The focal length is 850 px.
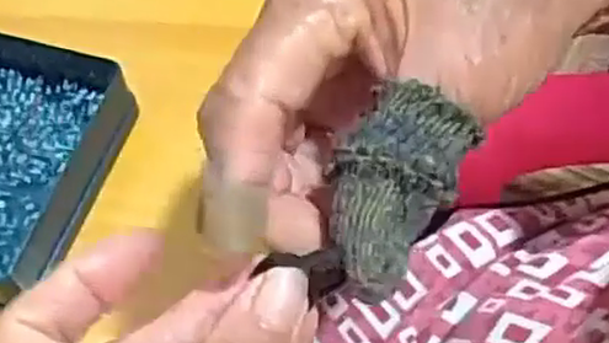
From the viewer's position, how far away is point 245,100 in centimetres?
20.9

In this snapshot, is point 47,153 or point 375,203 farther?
point 47,153

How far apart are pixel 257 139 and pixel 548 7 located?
89 millimetres

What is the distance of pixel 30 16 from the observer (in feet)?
1.34

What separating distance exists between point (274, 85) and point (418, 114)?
3.9 centimetres

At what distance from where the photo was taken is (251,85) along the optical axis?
0.687 ft

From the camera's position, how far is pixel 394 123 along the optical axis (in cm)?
22.2

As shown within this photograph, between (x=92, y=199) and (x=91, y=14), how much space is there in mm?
106

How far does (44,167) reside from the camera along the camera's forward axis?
356 millimetres

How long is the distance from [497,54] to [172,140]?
0.18 metres

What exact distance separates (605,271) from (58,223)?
0.704 feet

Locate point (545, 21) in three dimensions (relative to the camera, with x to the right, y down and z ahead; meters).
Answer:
(0.066, -0.041, 0.232)

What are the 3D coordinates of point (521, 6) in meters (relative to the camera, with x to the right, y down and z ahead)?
(0.058, -0.044, 0.228)

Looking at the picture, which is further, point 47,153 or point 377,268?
point 47,153

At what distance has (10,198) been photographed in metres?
0.35

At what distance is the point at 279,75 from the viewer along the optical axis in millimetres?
211

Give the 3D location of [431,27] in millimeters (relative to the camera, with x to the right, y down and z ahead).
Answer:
(33, -37, 220)

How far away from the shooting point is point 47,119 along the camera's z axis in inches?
14.41

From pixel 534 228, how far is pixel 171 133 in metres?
0.17

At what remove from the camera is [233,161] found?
0.688 feet
